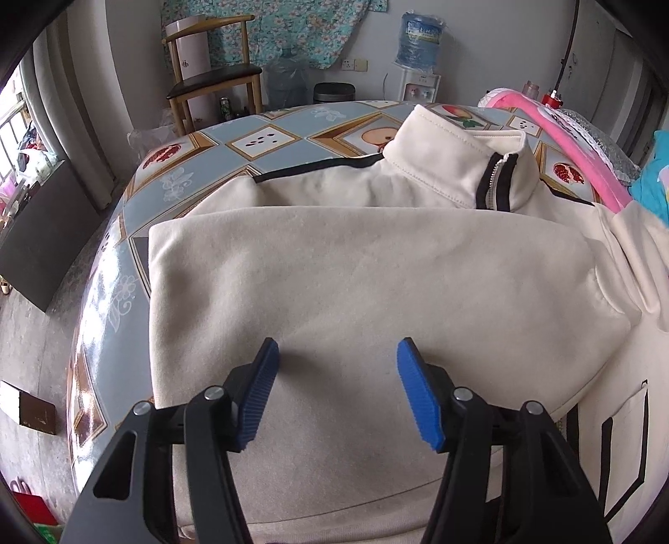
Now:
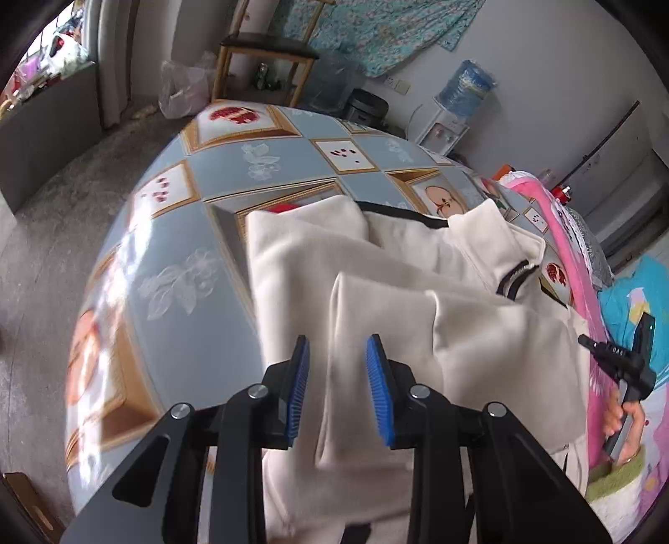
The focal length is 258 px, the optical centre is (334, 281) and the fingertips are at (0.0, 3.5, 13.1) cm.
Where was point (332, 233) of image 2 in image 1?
[209, 216]
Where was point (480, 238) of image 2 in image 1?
[422, 151]
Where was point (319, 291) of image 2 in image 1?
[201, 276]
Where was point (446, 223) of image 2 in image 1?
[381, 155]
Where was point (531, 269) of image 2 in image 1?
[509, 161]
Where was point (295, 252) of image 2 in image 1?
[175, 248]
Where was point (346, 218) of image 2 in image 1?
[235, 196]
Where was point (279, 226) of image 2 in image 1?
[165, 231]
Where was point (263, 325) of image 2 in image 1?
[151, 324]
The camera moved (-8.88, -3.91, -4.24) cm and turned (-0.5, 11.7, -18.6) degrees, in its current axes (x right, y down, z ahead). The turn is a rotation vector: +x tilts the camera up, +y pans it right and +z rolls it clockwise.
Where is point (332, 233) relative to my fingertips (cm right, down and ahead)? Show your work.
Match in image 1: (209, 216)
Lens distortion: significant, but it mostly cancels in the depth
Without the rotation = (209, 216) rotated by (0.5, -11.7, 18.6) degrees = (169, 155)
Shift in x = 169 - 332 = -163 px
Pixels from centre = 169 - 334 = -165 px
Depth = (focal length * move right - pixels from centre * move ahead) / shift = (258 * (-8.88) - (-165) * (-4.24)) / (-163) = (-2291.04 - 699.6) / (-163) = -2990.64 / (-163) = 18.3 cm
Right of the camera = (x - centre x) * depth / focal length = (332 - 334) * 18.3 / 258 = -0.1 cm
Down from the camera = (y - centre y) * depth / focal length = (233 - 281) * 18.3 / 258 = -3.4 cm
From the fingertips = (right, down, depth) - fingertips = (-0.1, -3.4, 18.3) - (0.0, 3.5, 13.1) = (-0.1, -6.9, 5.2) cm
If I closed now, would that point be between the fingertips? no
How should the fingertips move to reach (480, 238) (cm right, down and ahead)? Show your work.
Match in image 1: (422, 151)
Lens distortion: too large to triangulate
Depth ≈ 23.7 cm
Right of the camera ≈ 15.4 cm
Down from the camera ≈ -4.6 cm
From the fingertips = (right, down, depth) - fingertips = (15.4, -4.6, 23.7) - (0.0, 3.5, 13.1) = (15.4, -8.1, 10.6) cm
If I closed now, would that point be between the fingertips? no
